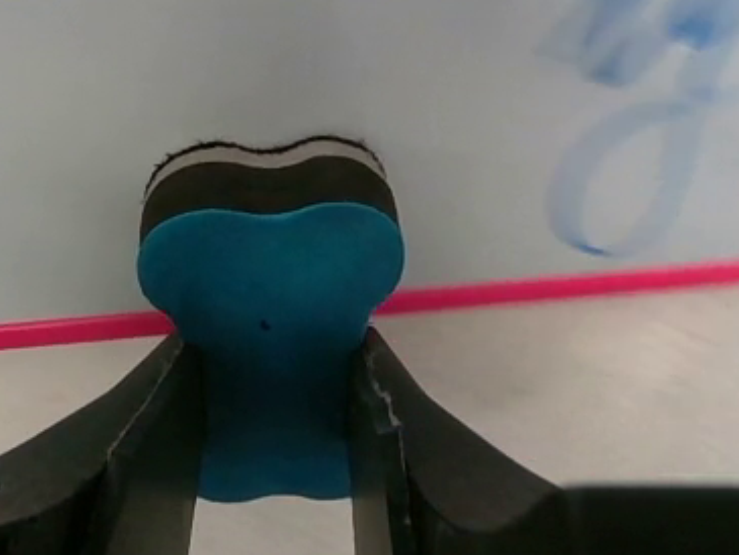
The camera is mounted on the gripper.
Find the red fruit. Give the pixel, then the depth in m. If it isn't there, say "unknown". unknown
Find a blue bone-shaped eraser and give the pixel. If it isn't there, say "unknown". 272,319
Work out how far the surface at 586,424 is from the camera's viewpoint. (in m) 0.192 metres
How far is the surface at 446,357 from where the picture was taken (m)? 0.192 metres
